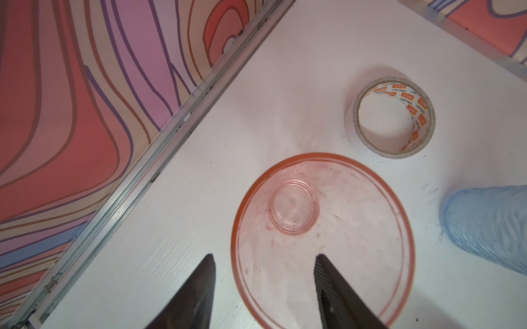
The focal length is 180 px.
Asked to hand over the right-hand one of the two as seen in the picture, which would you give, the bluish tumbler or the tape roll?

The bluish tumbler

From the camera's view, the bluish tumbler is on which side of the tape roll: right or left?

Right

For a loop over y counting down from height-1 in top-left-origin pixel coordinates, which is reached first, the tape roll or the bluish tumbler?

The bluish tumbler

